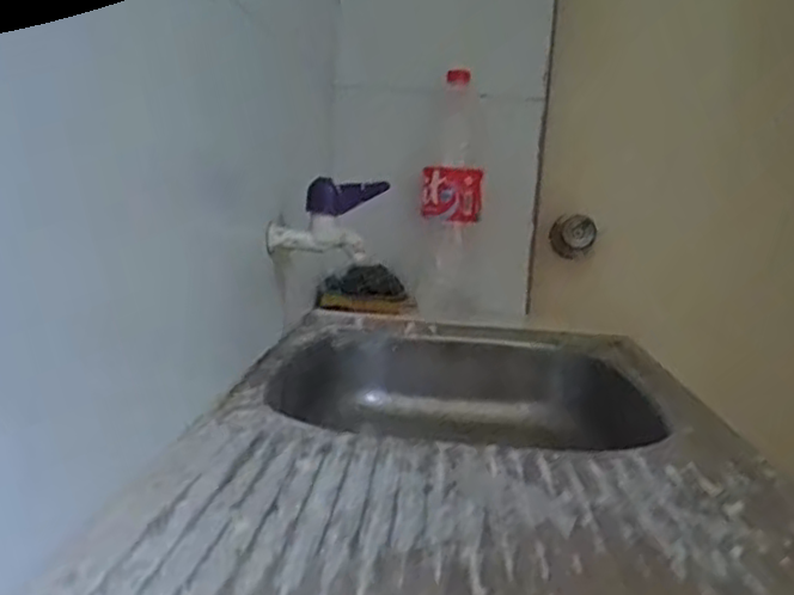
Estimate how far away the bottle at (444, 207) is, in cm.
108.8
